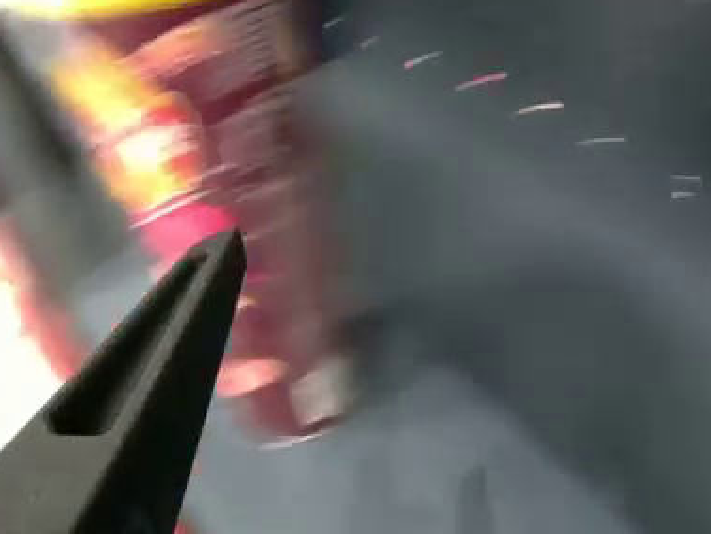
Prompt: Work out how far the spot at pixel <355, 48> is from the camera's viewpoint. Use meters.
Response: About 0.516 meters.

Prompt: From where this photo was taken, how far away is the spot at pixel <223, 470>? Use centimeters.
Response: I'd say 29.7 centimeters.

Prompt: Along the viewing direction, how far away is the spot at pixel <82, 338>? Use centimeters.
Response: Close to 35.1 centimeters.

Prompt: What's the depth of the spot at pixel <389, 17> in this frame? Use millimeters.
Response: I'd say 489 millimeters.

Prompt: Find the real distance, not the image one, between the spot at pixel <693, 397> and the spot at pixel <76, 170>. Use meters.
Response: approx 0.423 meters

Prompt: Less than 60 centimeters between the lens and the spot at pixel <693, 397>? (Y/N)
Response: Y

